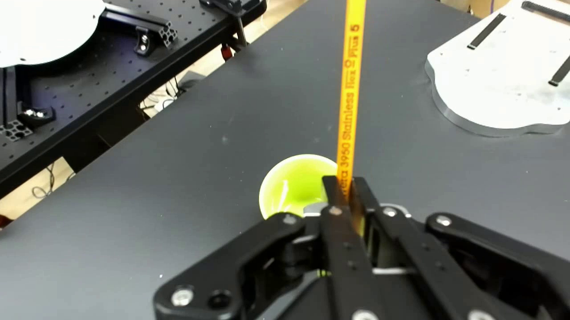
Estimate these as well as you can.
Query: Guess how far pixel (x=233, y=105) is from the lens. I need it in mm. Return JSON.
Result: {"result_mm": 495}
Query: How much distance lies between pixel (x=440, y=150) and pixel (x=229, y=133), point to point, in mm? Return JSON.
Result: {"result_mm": 285}
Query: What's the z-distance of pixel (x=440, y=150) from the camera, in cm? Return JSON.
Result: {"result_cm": 41.9}
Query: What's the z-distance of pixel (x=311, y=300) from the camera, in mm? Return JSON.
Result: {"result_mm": 86}
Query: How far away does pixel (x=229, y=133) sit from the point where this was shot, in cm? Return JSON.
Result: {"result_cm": 46.8}
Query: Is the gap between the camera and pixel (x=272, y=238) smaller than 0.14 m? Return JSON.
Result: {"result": true}
